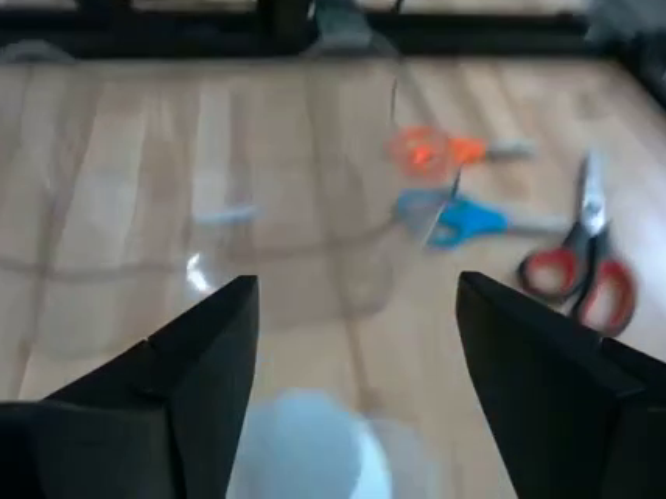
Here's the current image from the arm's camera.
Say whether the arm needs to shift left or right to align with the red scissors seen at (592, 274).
My answer: right.
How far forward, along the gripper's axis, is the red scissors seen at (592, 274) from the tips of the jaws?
It's 21.6 centimeters.
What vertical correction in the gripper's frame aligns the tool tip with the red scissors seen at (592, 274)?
Shift 10.2 centimeters down.
